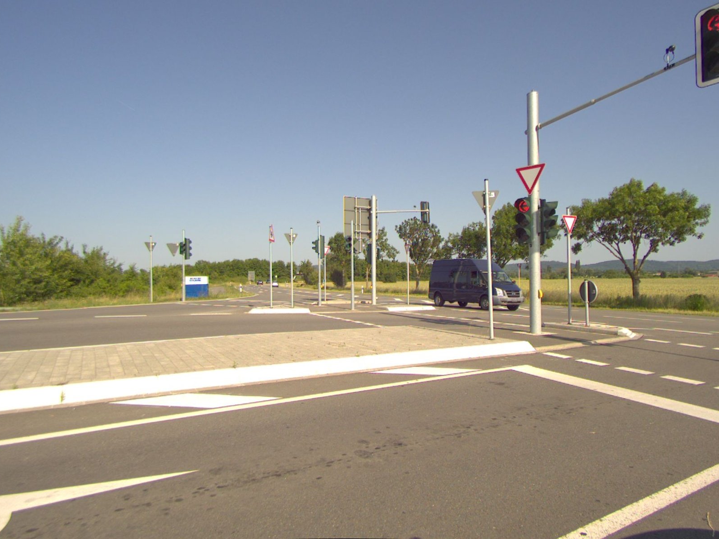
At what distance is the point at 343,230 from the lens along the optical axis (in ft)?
82.8

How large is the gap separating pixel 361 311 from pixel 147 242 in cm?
1157

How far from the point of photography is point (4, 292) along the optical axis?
85.5 ft

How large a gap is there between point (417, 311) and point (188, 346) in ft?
37.9

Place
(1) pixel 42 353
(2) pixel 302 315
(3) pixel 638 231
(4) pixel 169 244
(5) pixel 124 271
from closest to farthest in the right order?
(1) pixel 42 353, (2) pixel 302 315, (4) pixel 169 244, (3) pixel 638 231, (5) pixel 124 271

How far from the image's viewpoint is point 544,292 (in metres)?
41.0

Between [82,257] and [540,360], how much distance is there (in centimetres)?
3770

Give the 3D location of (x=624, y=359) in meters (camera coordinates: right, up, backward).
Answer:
(4.54, -1.48, -7.68)

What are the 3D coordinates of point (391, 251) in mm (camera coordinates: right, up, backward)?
(5156, 2721, -71508)

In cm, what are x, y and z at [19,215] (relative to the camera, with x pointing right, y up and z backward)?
(-2186, 335, -2797)

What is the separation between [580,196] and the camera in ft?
118

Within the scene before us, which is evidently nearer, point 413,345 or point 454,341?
point 413,345

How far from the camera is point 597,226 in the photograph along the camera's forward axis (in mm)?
36903

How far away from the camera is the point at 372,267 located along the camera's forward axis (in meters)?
25.6

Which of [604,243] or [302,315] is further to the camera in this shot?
[604,243]

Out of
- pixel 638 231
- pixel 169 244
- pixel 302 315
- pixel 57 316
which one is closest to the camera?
pixel 57 316

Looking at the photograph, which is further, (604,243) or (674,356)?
(604,243)

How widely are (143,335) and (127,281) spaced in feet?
103

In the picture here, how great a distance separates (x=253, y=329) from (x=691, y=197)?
36.2 metres

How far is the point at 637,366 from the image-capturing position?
7.16 m

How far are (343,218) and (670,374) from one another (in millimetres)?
19852

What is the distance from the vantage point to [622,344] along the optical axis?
9337mm

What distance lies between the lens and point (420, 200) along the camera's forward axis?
28.0 meters
